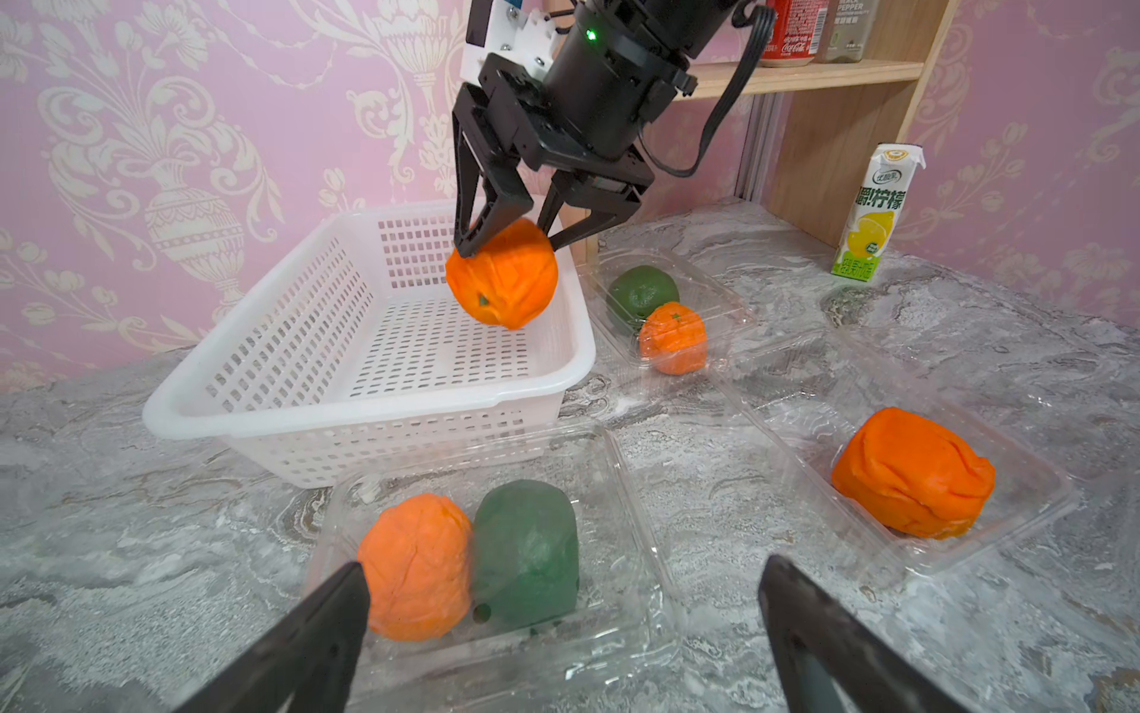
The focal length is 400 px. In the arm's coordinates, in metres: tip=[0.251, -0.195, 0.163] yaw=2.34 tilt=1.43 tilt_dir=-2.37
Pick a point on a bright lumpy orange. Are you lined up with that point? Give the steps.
Bright lumpy orange: at (908, 469)
Going straight down, the gripper lands: below the image
Error right in the image ≈ 0.197 m
Error up in the image ≈ 0.103 m
Image right, in the arm's axes = (cos(yaw), sin(yaw)) = (cos(2.34), sin(2.34)) = (-0.696, 0.718)
Image up, in the arm's axes = (-sin(yaw), cos(yaw)) = (-0.718, -0.696)
Move = error right × image right + error up × image up = 0.197 × (-0.696, 0.718) + 0.103 × (-0.718, -0.696) = (-0.211, 0.070) m
New position = tip + move = (0.251, -0.195) + (-0.211, 0.070) = (0.040, -0.125) m
Distance to move = √((-0.211)² + 0.070²) = 0.222 m
Lined up (within 0.02 m)? 0.222 ≥ 0.02, so no
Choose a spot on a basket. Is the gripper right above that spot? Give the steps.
Basket: at (346, 367)
Going straight down, the gripper lands: below the image
Error right in the image ≈ -0.226 m
Error up in the image ≈ 0.274 m
Image right, in the arm's axes = (cos(yaw), sin(yaw)) = (cos(2.34), sin(2.34)) = (-0.696, 0.718)
Image up, in the arm's axes = (-sin(yaw), cos(yaw)) = (-0.718, -0.696)
Move = error right × image right + error up × image up = -0.226 × (-0.696, 0.718) + 0.274 × (-0.718, -0.696) = (-0.039, -0.353) m
New position = tip + move = (0.251, -0.195) + (-0.039, -0.353) = (0.212, -0.548) m
Distance to move = √((-0.039)² + (-0.353)²) = 0.355 m
Lined up (within 0.02 m)? 0.355 ≥ 0.02, so no
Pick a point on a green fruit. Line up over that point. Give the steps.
Green fruit: at (643, 288)
Going straight down, the gripper lands: below the image
Error right in the image ≈ 0.077 m
Error up in the image ≈ 0.315 m
Image right, in the arm's axes = (cos(yaw), sin(yaw)) = (cos(2.34), sin(2.34)) = (-0.696, 0.718)
Image up, in the arm's axes = (-sin(yaw), cos(yaw)) = (-0.718, -0.696)
Move = error right × image right + error up × image up = 0.077 × (-0.696, 0.718) + 0.315 × (-0.718, -0.696) = (-0.280, -0.164) m
New position = tip + move = (0.251, -0.195) + (-0.280, -0.164) = (-0.029, -0.359) m
Distance to move = √((-0.280)² + (-0.164)²) = 0.324 m
Already lined up (within 0.02 m)? 0.324 ≥ 0.02, so no
